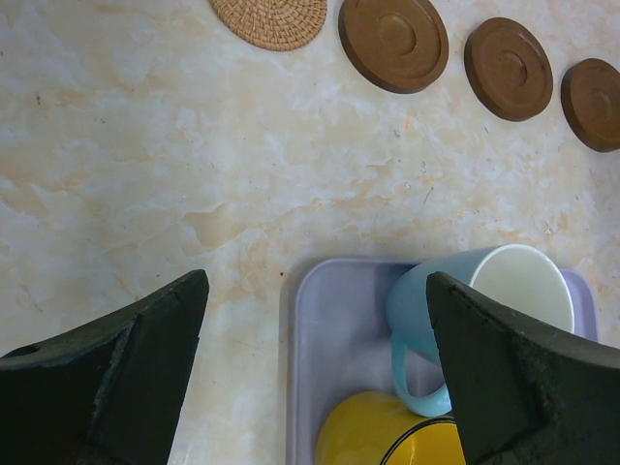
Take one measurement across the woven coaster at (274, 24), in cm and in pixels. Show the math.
True size ≈ 7.9 cm
Opposite edges: (227, 25), (322, 25)
Apparent size = 322 - 227 = 95 px
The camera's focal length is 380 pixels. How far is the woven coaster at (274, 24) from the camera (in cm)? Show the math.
Distance from the camera = focal length · true size / apparent size = 380 · 7.9 / 95 = 31.6 cm
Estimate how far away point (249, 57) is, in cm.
29.2
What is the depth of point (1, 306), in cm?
21.4
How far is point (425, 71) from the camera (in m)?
0.34
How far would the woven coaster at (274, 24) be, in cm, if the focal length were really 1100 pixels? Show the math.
Distance from the camera = focal length · true size / apparent size = 1100 · 7.9 / 95 = 91.5 cm
